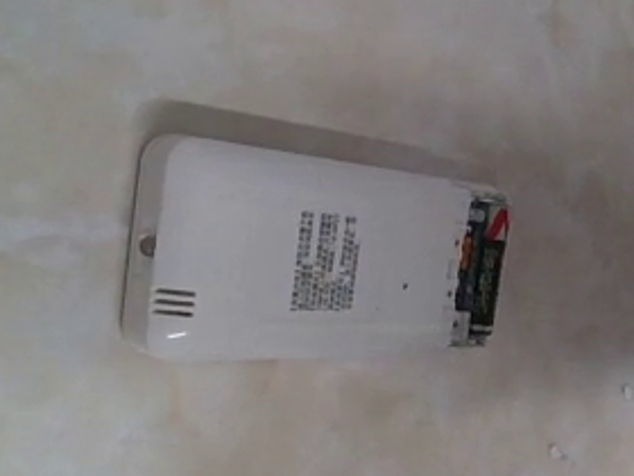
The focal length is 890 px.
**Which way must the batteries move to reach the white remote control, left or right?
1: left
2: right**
1

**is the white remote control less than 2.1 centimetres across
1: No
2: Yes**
1

